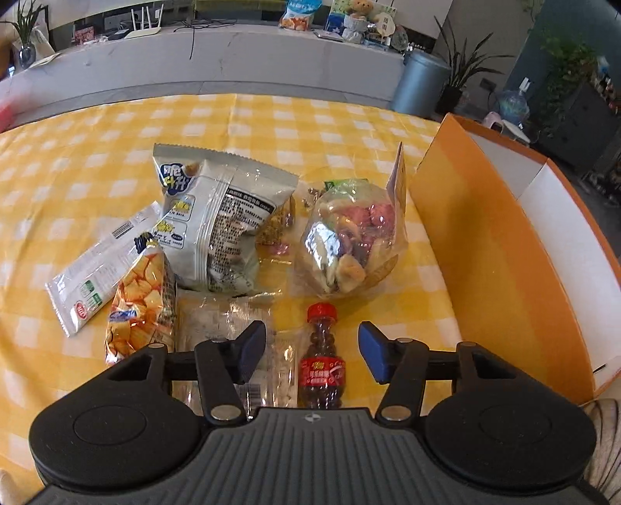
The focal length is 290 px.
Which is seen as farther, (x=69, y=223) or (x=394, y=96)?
(x=394, y=96)

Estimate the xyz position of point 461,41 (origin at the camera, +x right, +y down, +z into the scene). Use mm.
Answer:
(987, -1445, 1325)

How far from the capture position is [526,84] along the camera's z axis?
1.413 metres

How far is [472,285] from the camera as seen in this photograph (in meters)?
0.224

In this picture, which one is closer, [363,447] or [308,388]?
[363,447]

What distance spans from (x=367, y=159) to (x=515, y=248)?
25.1 centimetres

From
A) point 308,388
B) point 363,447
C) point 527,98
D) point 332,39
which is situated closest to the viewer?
point 363,447

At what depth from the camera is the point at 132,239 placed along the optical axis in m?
0.206

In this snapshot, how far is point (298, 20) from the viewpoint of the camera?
1.168 meters

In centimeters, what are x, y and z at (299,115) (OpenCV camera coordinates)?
(-2.0, -22.5, 41.2)

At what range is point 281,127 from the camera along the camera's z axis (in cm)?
38.3

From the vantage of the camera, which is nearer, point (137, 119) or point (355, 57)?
point (137, 119)

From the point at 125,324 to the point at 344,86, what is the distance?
5.401 feet

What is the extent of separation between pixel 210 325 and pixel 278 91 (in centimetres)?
143.7

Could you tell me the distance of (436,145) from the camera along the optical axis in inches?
10.65

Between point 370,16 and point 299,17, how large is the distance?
1.296 feet

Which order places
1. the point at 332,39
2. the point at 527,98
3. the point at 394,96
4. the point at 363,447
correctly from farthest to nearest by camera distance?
the point at 527,98 > the point at 394,96 > the point at 332,39 > the point at 363,447

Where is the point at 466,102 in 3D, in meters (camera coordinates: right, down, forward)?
(1.091, -1.111, 1.624)

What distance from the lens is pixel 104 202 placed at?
254mm

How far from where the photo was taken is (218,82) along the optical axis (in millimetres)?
1265

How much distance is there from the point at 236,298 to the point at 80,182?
266 mm

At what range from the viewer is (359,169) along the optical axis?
0.360 m

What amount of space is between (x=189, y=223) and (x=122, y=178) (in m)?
0.192
